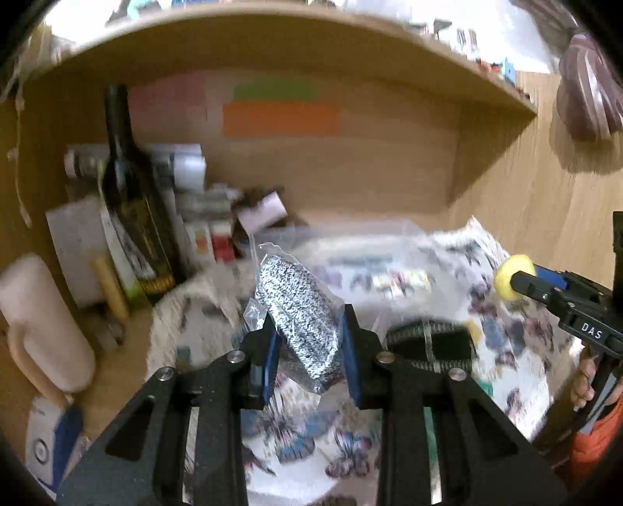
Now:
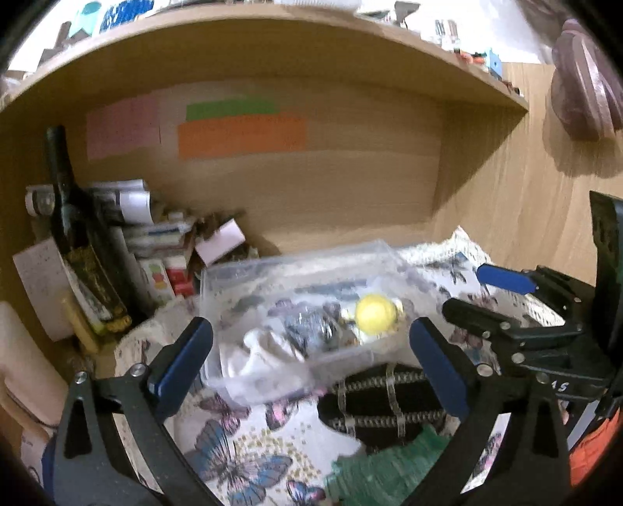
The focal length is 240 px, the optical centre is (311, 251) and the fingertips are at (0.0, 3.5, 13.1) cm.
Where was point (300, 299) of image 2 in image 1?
[334, 270]
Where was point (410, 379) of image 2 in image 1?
[444, 330]
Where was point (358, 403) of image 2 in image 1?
[400, 350]
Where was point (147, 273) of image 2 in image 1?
[191, 238]
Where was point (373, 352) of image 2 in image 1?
[402, 315]
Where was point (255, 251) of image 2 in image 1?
[292, 225]
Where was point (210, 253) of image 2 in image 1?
[253, 223]
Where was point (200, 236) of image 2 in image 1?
[245, 205]
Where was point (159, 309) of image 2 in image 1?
[198, 274]
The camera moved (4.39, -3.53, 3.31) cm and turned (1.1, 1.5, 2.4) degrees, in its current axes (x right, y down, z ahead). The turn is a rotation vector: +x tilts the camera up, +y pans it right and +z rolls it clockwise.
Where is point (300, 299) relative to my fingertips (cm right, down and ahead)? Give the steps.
Match in image 1: (334, 270)
Lens distortion: small
Without the rotation = (334, 270) rotated by (-1.1, -1.5, -2.4) degrees = (329, 274)
Parallax in x = 329 − 300 = 29 px
Pixels from centre = 329 − 311 = 18 px
Depth = (focal length × move right − pixels from centre × move ahead) ÷ parallax = (240 × 4.39 − 18 × 3.31) ÷ 29 = (1053.6 − 59.58) ÷ 29 = 994.02 ÷ 29 = 34.3 cm
Right of the camera = (x − centre x) × depth ÷ focal length = (300 − 311) × 34.3 ÷ 240 = -1.6 cm
Down from the camera = (y − centre y) × depth ÷ focal length = (299 − 251) × 34.3 ÷ 240 = 6.9 cm
Offset = (right, down, depth) − fingertips = (-1.6, 6.9, 34.3) − (0.0, 3.5, 13.1) = (-1.6, 3.4, 21.2) cm
Between the fingers? no
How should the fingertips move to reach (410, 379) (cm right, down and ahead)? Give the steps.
Match in image 1: (444, 330)
Lens distortion: too large to triangulate
Depth by eye ≈ 17.4 cm
Right of the camera ≈ 8.6 cm
Down from the camera ≈ 11.1 cm
Offset = (right, down, depth) − fingertips = (8.6, 11.1, 17.4) − (0.0, 3.5, 13.1) = (8.6, 7.6, 4.3) cm
Between the fingers? no
